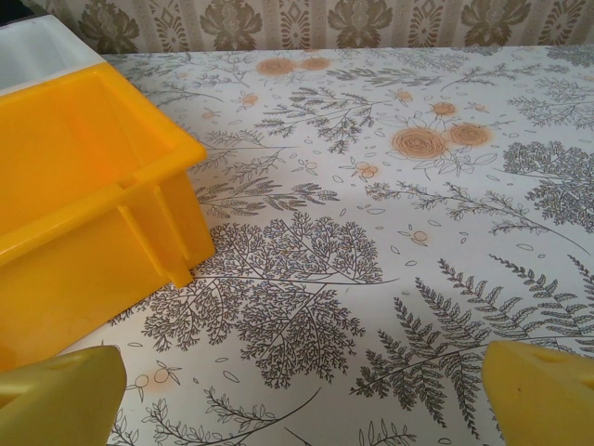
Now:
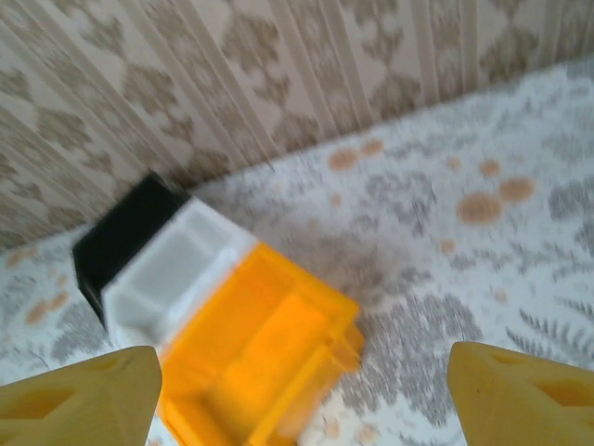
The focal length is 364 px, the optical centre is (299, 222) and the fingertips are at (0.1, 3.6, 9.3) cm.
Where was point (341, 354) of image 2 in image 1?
[151, 228]
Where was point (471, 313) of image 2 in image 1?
[375, 251]
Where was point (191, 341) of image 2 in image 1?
out of view
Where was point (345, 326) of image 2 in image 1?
[170, 172]
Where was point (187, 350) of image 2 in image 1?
out of view
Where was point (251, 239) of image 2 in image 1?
[98, 59]
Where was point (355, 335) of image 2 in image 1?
[191, 219]
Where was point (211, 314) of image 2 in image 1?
out of view
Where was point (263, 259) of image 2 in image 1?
[100, 84]
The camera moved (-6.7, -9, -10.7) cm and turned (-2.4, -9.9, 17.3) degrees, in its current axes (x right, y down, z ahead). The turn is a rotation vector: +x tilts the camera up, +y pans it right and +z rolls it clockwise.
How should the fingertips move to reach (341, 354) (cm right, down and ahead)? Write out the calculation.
Same point in image 1: (151, 228)
Lens distortion: small
Corrected for the turn = (151, 228) rotated by (2.4, 9.9, -17.3) degrees = (225, 245)
Shift in x = 225 - 341 = -116 px
Pixels from centre = 225 - 299 = -74 px
Depth = (focal length * move right - pixels from centre * move ahead) / shift = (364 * (-6.7) - (-74) * (-10.7)) / (-116) = (-2438.8 - 791.8) / (-116) = -3230.6 / (-116) = 27.8 cm
Right of the camera = (x - centre x) * depth / focal length = (341 - 299) * 27.8 / 364 = 3.2 cm
Down from the camera = (y - centre y) * depth / focal length = (354 - 222) * 27.8 / 364 = 10.1 cm
From the fingertips = (right, down, depth) - fingertips = (3.2, 10.1, 27.8) - (0.1, 3.6, 9.3) = (3.1, 6.5, 18.5) cm
Between the fingers? no
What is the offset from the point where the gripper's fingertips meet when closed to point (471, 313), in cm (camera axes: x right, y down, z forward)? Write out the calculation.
Same point in image 1: (375, 251)
Lens distortion: small
Corrected for the turn = (375, 251) rotated by (2.4, 9.9, -17.3) degrees = (446, 202)
Shift in y = 202 - 313 = -111 px
Pixels from centre = 202 - 222 = -20 px
Depth = (focal length * move down - pixels from centre * move ahead) / shift = (364 * (-9) - (-20) * (-10.7)) / (-111) = (-3276 - 214) / (-111) = -3490 / (-111) = 31.4 cm
Right of the camera ≈ 15.0 cm
Down from the camera ≈ 7.9 cm
From the fingertips = (right, down, depth) - fingertips = (15.0, 7.9, 31.4) - (0.1, 3.6, 9.3) = (14.9, 4.3, 22.1) cm
Between the fingers? no
